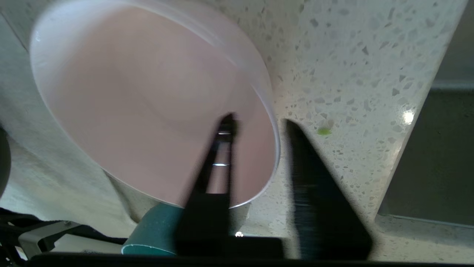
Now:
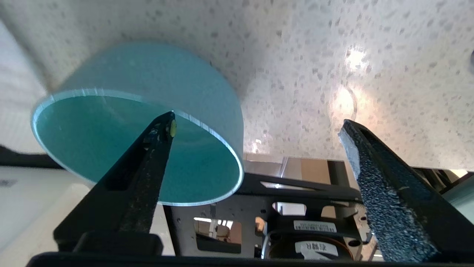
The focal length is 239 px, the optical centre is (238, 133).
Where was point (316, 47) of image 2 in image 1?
[281, 205]
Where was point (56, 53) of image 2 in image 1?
[139, 195]
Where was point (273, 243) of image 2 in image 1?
out of view
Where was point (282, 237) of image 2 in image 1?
out of view
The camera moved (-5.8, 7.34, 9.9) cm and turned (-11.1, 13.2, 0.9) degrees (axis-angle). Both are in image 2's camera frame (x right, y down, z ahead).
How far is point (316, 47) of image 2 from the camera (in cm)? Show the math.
Same point in image 1: (281, 205)
Lens distortion: small
With the camera's turn undone = (281, 205) rotated by (11.1, -13.2, -0.9) degrees = (225, 156)
Disparity in y = 156 - 47 = 109 px
Pixels from centre = 156 - 133 = 23 px
Depth = (focal length · move down - pixels from centre · move ahead) / disparity = (239 · 7.34 - 23 · 9.9) / 109 = (1754.26 - 227.7) / 109 = 1526.56 / 109 = 14.0 cm
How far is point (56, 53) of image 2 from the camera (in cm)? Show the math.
Same point in image 1: (139, 195)
Lens distortion: small
With the camera's turn undone = (139, 195) rotated by (11.1, -13.2, -0.9) degrees = (72, 154)
Disparity in y = 154 - 53 = 101 px
Pixels from centre = 154 - 133 = 21 px
Depth = (focal length · move down - pixels from centre · move ahead) / disparity = (239 · 7.34 - 21 · 9.9) / 101 = (1754.26 - 207.9) / 101 = 1546.36 / 101 = 15.3 cm
